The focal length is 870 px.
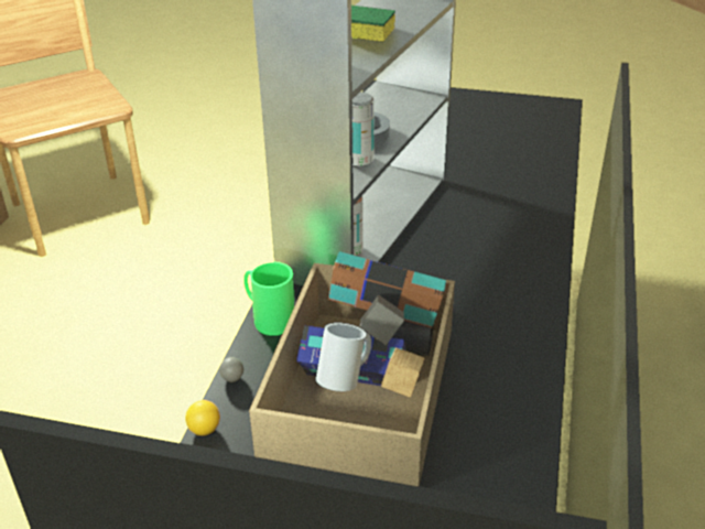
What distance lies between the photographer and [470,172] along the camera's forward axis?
6.861 feet

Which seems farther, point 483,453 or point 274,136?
point 274,136

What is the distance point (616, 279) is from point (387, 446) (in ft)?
2.213

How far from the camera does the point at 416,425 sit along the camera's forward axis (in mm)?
1439

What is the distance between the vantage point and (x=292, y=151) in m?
1.565

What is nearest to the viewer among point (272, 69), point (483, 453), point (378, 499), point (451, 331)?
point (378, 499)

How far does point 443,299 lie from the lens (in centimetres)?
158.0

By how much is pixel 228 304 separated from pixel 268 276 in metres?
1.223

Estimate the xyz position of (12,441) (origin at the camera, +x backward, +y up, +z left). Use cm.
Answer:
(-91.9, -18.6, 35.8)

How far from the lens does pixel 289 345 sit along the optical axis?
1470mm

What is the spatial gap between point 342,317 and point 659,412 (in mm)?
1206

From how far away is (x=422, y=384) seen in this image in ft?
4.977

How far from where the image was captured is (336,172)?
1546mm

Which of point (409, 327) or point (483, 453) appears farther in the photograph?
point (409, 327)

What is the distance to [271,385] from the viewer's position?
54.71 inches

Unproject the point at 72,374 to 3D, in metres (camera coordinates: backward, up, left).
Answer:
(-2.579, -0.324, 0.830)

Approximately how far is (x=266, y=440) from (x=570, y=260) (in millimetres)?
795

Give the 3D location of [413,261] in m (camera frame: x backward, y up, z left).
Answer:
(-1.807, 0.006, -0.127)

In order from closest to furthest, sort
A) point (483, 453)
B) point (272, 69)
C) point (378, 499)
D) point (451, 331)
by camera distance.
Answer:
1. point (378, 499)
2. point (483, 453)
3. point (272, 69)
4. point (451, 331)

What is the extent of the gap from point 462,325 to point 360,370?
0.290m

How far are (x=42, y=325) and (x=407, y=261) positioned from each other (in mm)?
1462

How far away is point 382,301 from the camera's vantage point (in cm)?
146.0
